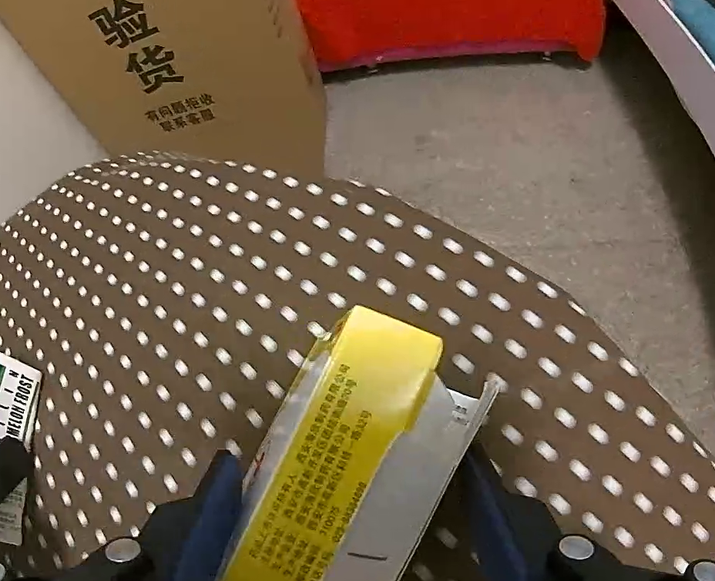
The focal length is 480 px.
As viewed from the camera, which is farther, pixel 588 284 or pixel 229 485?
pixel 588 284

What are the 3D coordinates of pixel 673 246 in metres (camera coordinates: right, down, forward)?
(0.683, -0.113, 0.869)

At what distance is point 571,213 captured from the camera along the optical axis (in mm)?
947

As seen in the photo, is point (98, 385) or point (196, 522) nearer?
point (196, 522)

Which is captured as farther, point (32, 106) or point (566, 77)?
point (566, 77)

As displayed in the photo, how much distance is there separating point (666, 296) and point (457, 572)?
3.066 ft

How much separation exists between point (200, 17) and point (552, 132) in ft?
2.710

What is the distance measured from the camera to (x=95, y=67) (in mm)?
726

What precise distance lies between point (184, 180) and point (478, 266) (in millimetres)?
132

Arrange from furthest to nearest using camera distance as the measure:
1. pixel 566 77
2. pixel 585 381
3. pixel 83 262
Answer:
pixel 566 77 > pixel 83 262 > pixel 585 381

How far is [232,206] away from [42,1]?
77.7 centimetres

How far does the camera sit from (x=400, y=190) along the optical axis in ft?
3.425

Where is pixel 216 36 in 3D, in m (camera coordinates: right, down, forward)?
(-0.243, -0.453, 0.730)

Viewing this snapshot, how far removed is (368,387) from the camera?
110 mm

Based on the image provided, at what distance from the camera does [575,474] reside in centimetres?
11.9

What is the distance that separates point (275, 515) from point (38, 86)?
0.988 m

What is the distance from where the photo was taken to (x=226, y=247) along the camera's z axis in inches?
7.00

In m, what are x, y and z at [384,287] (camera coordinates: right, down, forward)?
(0.009, -0.001, 0.158)

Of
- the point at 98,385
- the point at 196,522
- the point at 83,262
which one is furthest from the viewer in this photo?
the point at 83,262

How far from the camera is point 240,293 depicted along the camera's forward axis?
0.548 feet

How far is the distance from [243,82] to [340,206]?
78.3 cm

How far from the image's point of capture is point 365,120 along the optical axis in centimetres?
116.8

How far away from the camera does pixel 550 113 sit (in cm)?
108.6
